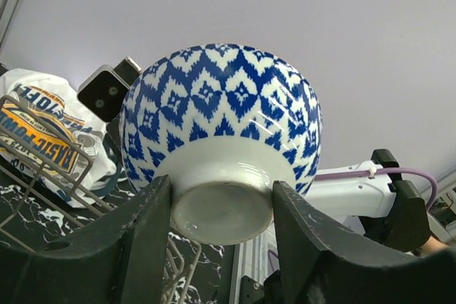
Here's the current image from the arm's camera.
The forward offset of the blue-and-white patterned bowl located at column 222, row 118 from the gripper's fingertips along the gripper's pointing direction is 2 cm.
